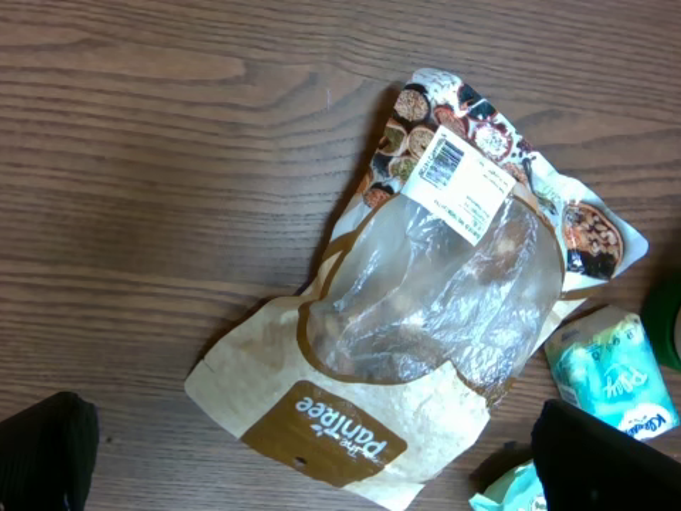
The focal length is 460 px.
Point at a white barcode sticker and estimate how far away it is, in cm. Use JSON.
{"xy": [458, 185], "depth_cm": 22.1}
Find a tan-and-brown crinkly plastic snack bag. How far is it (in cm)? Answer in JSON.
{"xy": [355, 381], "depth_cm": 22.4}
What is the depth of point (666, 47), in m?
0.275
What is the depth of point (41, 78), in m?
0.242
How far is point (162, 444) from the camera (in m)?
0.264
